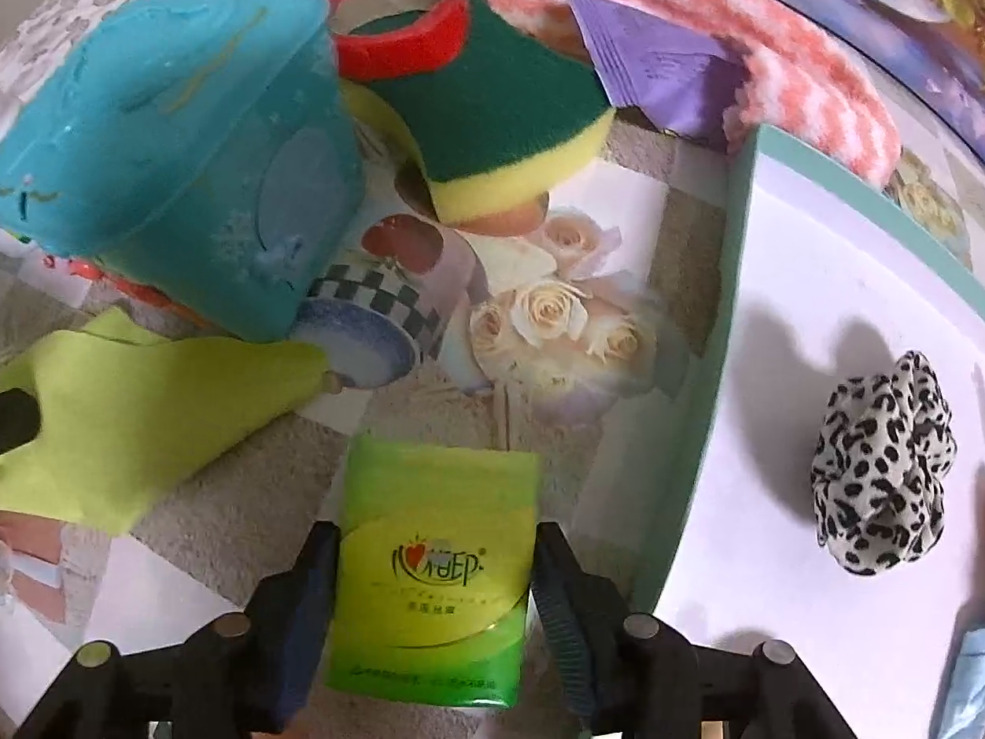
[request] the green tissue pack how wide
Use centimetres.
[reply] 4.3 centimeters.
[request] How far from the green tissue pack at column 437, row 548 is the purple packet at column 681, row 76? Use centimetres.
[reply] 16.1 centimeters.
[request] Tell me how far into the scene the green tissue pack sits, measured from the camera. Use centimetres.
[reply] 10.3 centimeters.
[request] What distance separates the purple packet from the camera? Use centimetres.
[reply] 11.4 centimeters.
